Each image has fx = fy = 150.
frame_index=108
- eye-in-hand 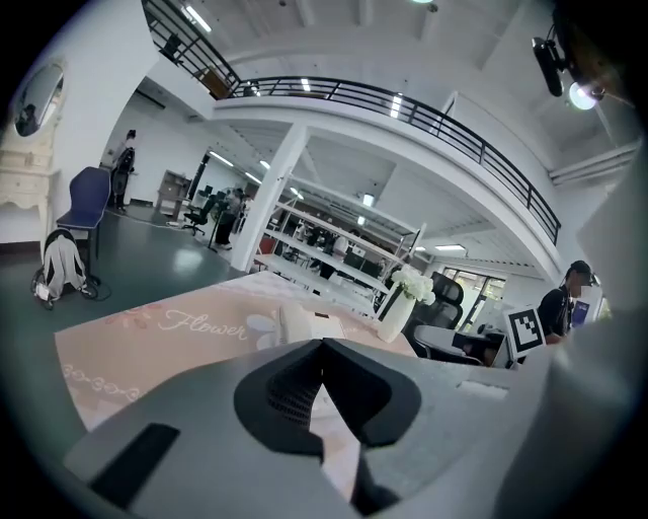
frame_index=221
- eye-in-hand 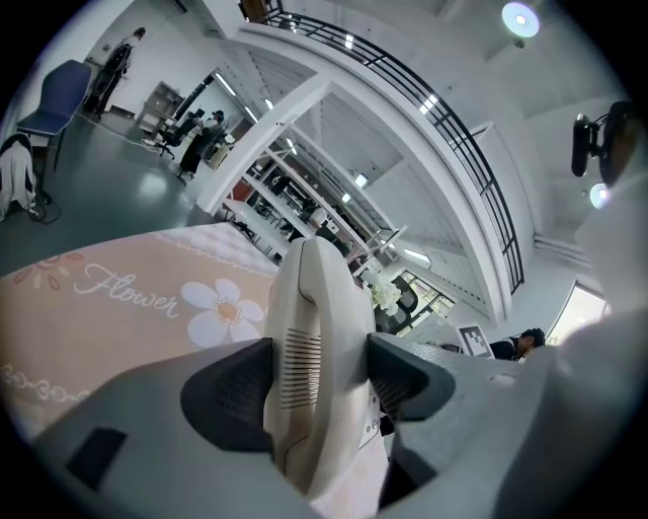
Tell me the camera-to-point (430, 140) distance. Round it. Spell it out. one hundred twenty-eight centimetres
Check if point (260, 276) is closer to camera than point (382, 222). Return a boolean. true
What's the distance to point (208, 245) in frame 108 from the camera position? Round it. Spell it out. two hundred seventy centimetres
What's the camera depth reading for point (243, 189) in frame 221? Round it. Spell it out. one hundred ninety-eight centimetres
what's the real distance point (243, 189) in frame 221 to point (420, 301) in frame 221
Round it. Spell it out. five hundred forty-seven centimetres
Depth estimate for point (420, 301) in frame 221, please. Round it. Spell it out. four hundred thirty-six centimetres
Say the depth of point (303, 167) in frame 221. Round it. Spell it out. five hundred fifty-one centimetres
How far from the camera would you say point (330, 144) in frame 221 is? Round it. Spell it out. three hundred thirty centimetres
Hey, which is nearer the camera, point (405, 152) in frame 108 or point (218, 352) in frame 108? point (218, 352) in frame 108
